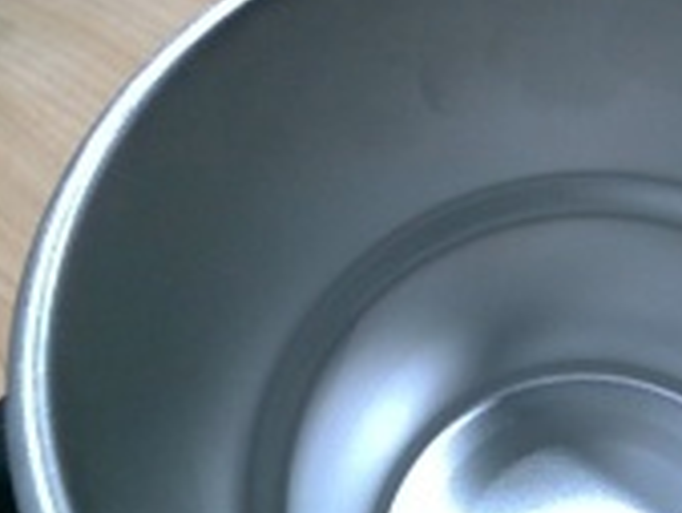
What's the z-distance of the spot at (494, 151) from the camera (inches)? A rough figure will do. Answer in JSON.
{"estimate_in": 5}
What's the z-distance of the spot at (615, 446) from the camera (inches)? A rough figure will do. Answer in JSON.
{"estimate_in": 6}
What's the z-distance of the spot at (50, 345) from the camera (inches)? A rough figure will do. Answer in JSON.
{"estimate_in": 3}
